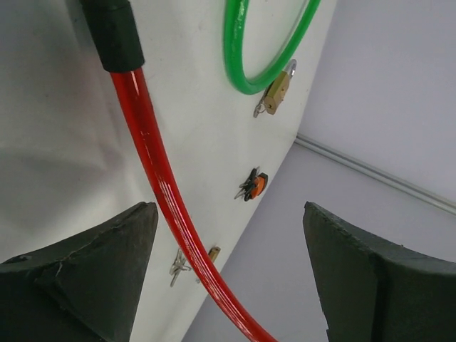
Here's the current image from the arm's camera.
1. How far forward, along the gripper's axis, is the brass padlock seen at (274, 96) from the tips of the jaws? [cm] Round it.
21cm
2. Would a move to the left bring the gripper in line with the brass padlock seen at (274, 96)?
no
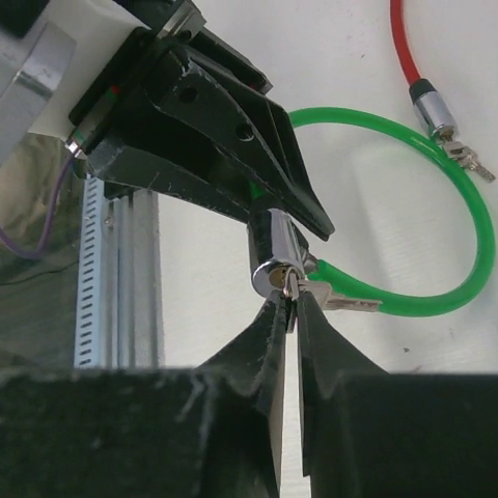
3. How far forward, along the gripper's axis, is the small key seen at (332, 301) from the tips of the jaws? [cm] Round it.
2cm
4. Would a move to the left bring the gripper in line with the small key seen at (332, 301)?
no
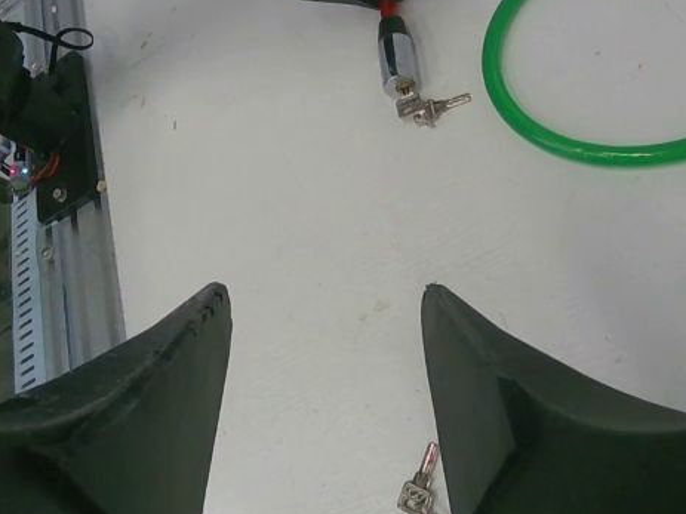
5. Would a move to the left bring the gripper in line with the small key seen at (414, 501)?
no
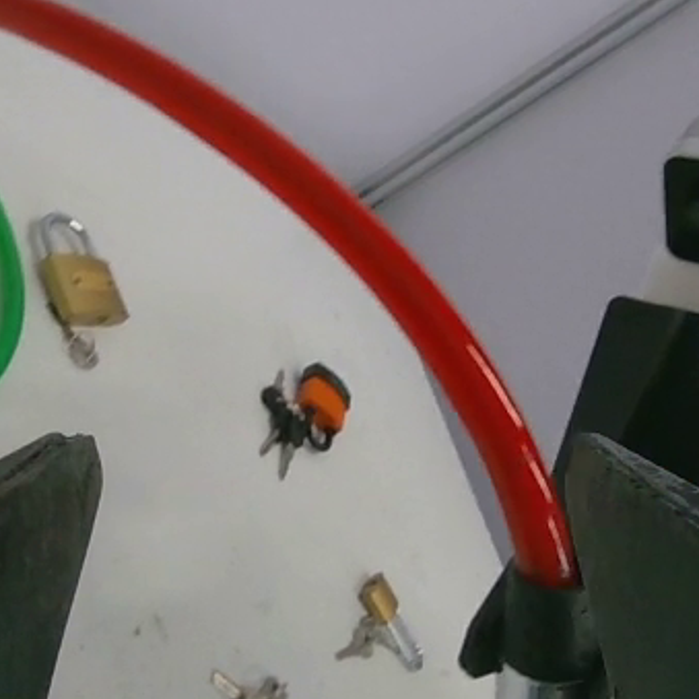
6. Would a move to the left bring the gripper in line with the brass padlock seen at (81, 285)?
yes
